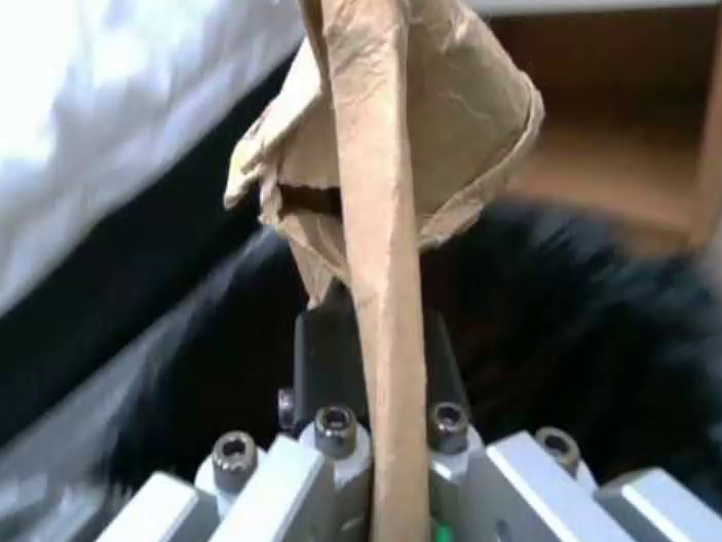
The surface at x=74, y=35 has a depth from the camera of 417mm.
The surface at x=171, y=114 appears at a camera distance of 506mm.
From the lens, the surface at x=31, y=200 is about 412mm away.
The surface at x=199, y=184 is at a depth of 558mm.
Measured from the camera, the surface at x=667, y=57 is 848mm away.
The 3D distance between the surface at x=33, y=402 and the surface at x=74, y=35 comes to 271mm.
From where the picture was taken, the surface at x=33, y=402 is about 468mm away.
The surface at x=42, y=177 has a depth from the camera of 416mm.
